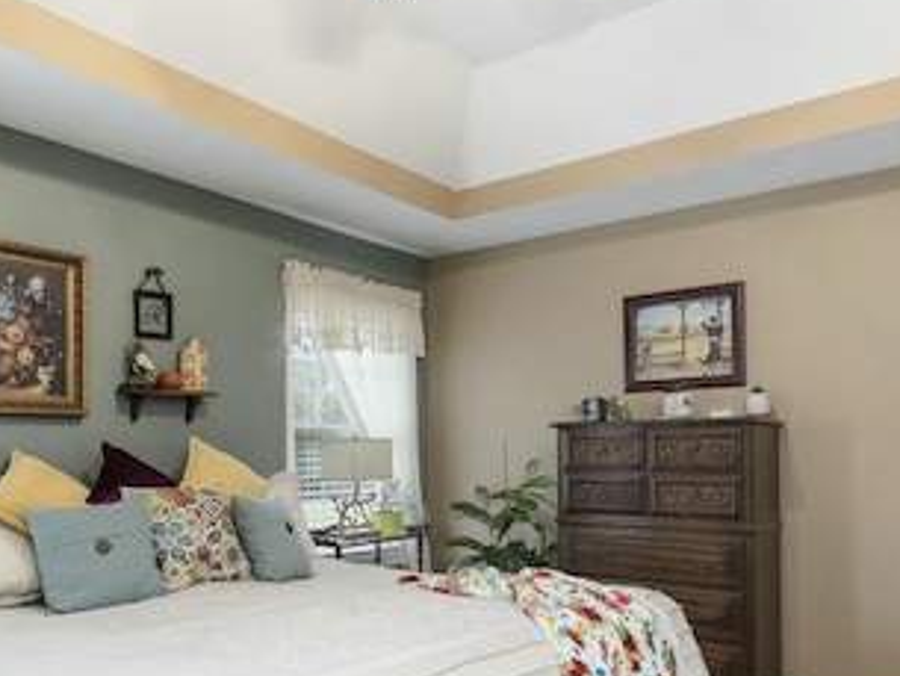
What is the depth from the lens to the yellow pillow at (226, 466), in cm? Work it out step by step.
Edge pixels: (183, 469), (271, 486)
True span parallel to the image plane ≈ 40.7 cm
Span in the image = √((271 − 183)² + (486 − 469)²) = 90 px
Focal length ≈ 830 px
Distance = focal length × true span / span in the image = 830 × 40.7 / 90 = 375.3 cm
